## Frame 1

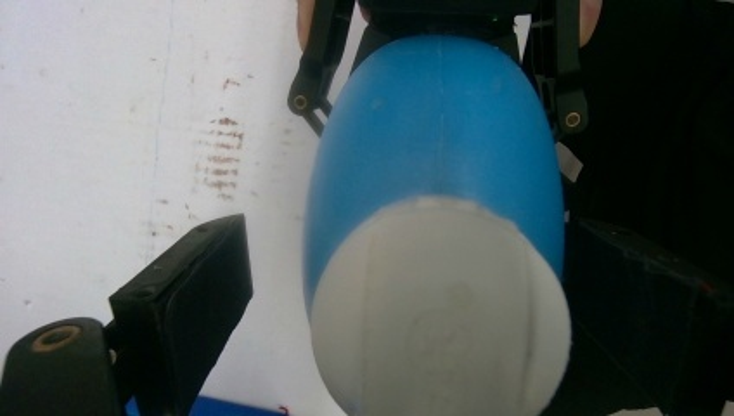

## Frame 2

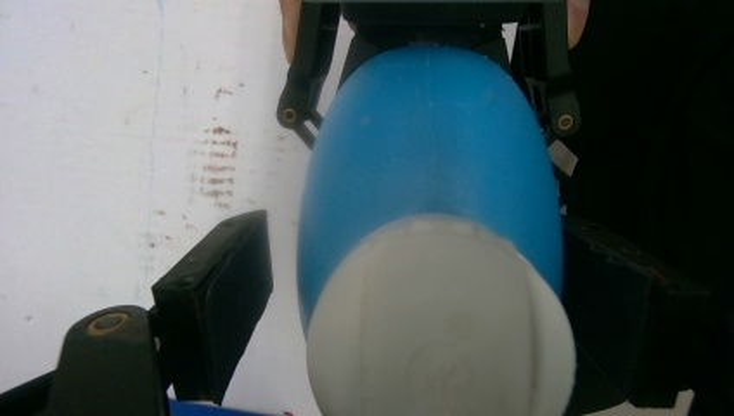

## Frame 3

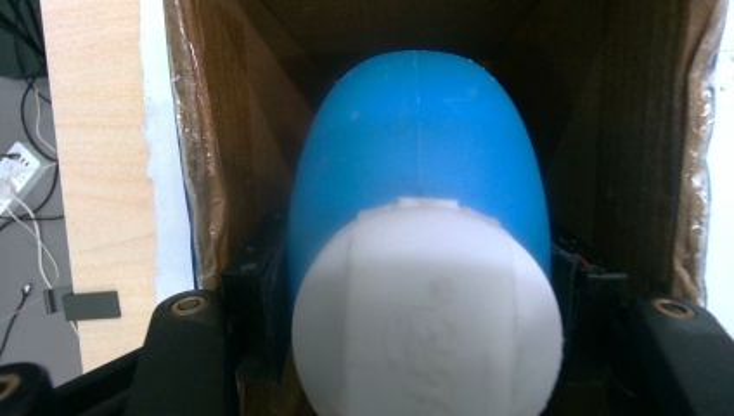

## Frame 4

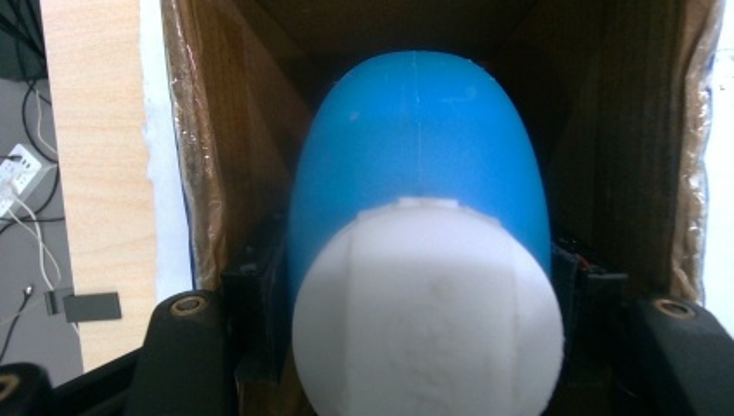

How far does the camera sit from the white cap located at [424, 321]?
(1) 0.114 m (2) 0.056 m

(2)

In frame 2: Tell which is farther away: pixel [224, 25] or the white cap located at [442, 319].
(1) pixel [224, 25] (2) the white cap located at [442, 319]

(1)

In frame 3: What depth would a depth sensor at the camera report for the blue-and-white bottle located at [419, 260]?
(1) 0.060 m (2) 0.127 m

(1)

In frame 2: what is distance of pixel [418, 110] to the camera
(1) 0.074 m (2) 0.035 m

(1)

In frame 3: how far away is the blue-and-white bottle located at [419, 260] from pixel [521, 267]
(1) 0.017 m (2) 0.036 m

(1)

